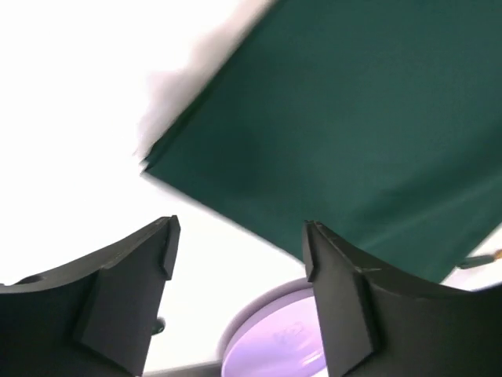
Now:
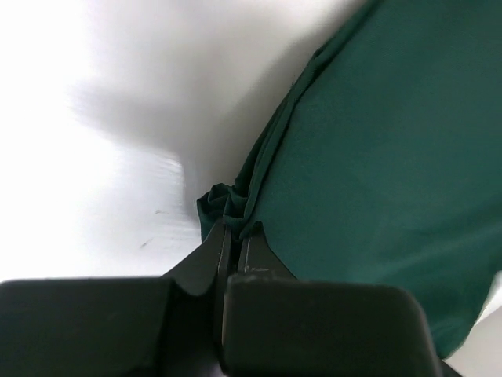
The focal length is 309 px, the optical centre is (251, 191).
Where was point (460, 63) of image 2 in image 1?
out of view
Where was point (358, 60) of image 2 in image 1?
out of view
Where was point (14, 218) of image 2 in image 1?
[20, 125]
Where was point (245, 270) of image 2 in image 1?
on the gripper
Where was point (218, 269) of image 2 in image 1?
on the gripper
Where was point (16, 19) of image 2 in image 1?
out of view
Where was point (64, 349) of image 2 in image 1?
on the gripper
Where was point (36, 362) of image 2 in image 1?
on the gripper
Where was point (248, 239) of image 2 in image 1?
on the gripper
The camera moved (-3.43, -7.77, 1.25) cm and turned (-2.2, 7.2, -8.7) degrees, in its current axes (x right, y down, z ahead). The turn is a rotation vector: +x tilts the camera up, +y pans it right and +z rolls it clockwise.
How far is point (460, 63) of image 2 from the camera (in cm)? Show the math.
Match in image 1: out of view, so can't triangulate
Depth ≈ 16.2 cm
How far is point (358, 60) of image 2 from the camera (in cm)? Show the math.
Match in image 1: out of view, so can't triangulate
Depth ≈ 14.2 cm
